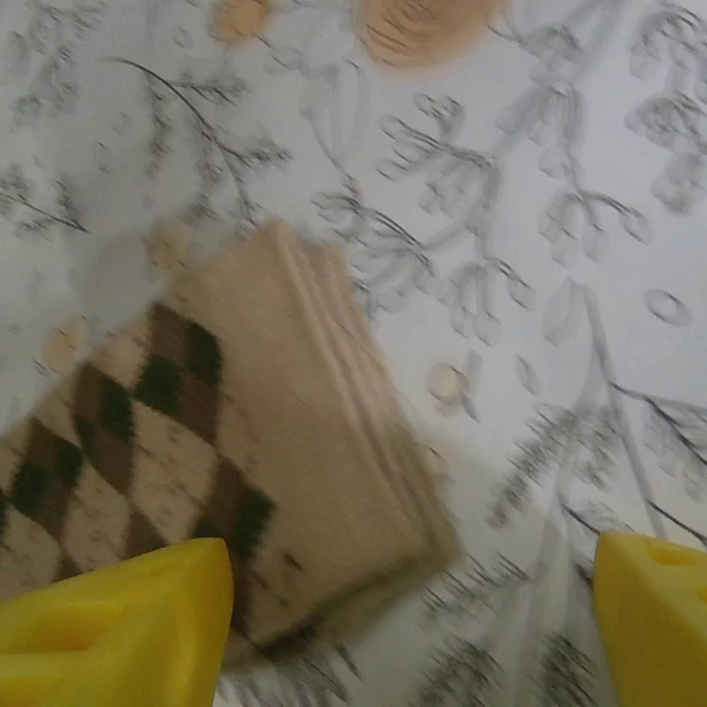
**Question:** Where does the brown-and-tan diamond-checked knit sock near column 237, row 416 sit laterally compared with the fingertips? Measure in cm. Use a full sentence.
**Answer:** Lining my fingers up with the brown-and-tan diamond-checked knit sock near column 237, row 416 takes a sideways move of 3.5 centimeters to the left.

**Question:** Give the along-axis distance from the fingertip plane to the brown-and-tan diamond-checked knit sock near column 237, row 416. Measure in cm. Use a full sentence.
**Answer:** The axial distance from the jaws to the brown-and-tan diamond-checked knit sock near column 237, row 416 is 3.1 centimeters.

